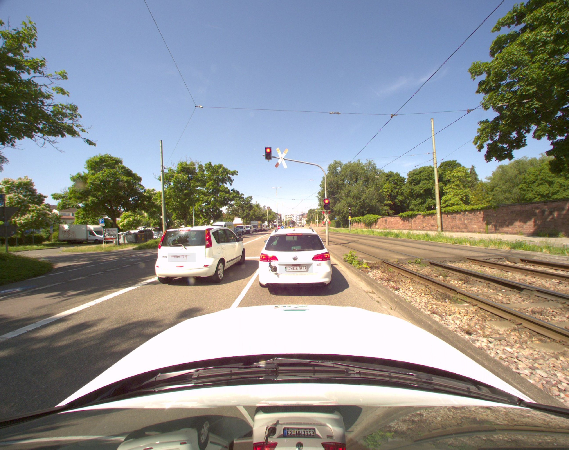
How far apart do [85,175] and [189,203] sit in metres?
10.1

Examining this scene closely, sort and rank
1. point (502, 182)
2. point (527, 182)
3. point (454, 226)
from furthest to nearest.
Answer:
point (502, 182)
point (527, 182)
point (454, 226)

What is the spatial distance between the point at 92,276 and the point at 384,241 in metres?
15.8

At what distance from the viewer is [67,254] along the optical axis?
18.3 metres

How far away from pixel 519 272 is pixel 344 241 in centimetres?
1080

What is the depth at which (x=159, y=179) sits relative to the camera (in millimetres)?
24310

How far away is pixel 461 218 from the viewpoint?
18.3 m

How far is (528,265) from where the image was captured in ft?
22.7

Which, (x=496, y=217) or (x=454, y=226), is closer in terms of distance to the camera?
(x=496, y=217)

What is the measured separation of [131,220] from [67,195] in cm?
3142

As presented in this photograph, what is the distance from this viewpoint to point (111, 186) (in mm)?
21866

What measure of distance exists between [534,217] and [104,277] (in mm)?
21728

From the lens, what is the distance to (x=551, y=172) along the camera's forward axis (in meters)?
11.7

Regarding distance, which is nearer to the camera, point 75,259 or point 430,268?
point 430,268

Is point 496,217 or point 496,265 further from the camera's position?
point 496,217

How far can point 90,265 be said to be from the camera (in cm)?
1067

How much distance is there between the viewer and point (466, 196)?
65425 mm

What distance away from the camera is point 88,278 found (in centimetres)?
715

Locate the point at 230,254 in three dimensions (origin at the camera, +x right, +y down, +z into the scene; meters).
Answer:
(-1.83, 0.96, 6.75)

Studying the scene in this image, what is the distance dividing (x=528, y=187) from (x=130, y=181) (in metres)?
81.4

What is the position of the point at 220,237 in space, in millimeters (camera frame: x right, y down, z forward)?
(-1972, 385, 6213)

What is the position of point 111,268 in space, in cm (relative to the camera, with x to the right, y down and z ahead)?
(-752, 187, 905)

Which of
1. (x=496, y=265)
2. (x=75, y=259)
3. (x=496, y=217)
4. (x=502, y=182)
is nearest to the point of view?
(x=496, y=265)
